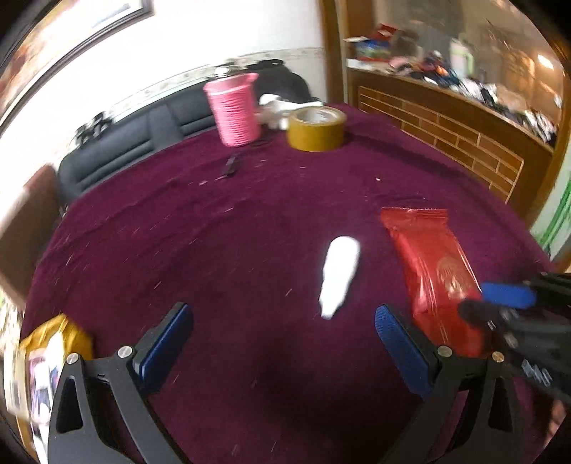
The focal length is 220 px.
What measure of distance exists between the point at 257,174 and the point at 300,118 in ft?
0.47

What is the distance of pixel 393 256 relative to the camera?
0.19 m

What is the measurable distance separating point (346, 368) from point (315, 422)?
0.04 metres

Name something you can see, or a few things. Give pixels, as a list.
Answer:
- yellow packet (44, 341)

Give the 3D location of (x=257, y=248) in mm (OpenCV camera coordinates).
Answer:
(-27, 8, 216)

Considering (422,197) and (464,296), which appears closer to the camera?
(464,296)

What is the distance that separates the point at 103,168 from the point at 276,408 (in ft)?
4.92

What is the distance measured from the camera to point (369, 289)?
0.17 metres

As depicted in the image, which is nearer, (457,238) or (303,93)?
(457,238)

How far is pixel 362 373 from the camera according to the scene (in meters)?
0.13

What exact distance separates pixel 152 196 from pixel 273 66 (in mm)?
1355

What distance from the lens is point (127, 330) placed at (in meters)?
0.16

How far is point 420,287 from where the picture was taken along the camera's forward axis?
147mm

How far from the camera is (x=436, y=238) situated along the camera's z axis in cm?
17.4

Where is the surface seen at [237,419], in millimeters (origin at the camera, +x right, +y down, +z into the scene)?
(-33, 125, 112)

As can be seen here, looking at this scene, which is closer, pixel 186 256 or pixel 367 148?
pixel 186 256

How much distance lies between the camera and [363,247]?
0.20m

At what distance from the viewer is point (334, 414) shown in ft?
0.36
